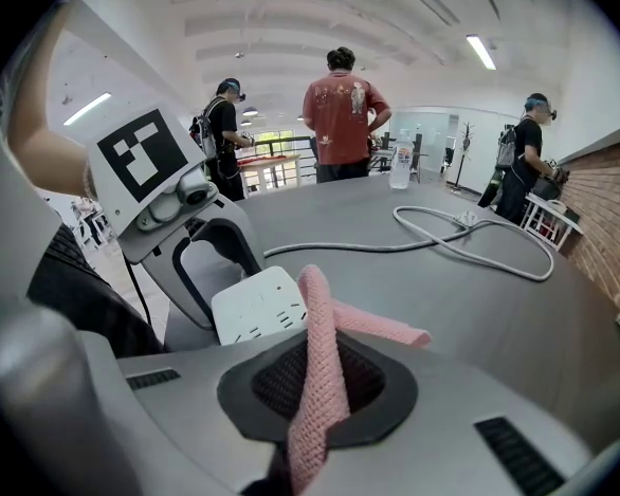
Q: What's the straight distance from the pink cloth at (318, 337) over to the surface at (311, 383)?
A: 2.4 cm
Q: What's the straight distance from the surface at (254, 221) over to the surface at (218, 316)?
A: 25.9 cm
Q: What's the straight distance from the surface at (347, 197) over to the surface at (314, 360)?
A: 43.0 cm
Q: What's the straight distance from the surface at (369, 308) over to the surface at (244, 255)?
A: 15.3 cm
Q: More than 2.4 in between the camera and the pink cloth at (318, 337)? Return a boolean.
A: true
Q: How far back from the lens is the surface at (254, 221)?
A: 35.5 cm
